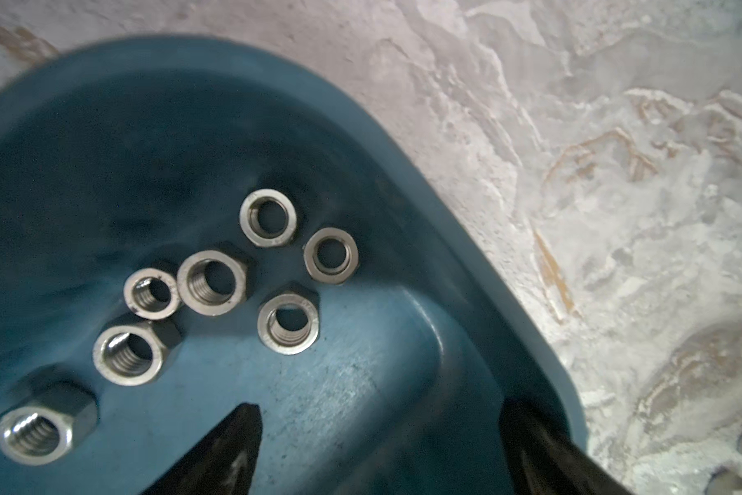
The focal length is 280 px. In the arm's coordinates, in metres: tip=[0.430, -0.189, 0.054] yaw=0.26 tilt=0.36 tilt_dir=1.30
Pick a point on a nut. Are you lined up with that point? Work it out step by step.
Nut: at (134, 353)
Going straight down, the gripper lands at: (367, 355)
Offset right in the image: about -0.097 m
Offset up in the image: about 0.008 m
Image right, in the arm's axes = (cos(yaw), sin(yaw)) = (cos(0.26), sin(0.26)) = (0.966, 0.257)
Image up, in the arm's axes = (-sin(yaw), cos(yaw)) = (-0.257, 0.966)
Move = offset right * image right + offset up * image up = -0.097 * (0.966, 0.257) + 0.008 * (-0.257, 0.966) = (-0.096, -0.017) m
New position = tip + move = (0.430, -0.189) + (-0.096, -0.017) = (0.334, -0.206) m
Length of the move = sqrt((-0.096)^2 + (-0.017)^2) = 0.097 m
Lined up (within 0.02 m)? 0.097 >= 0.02, so no
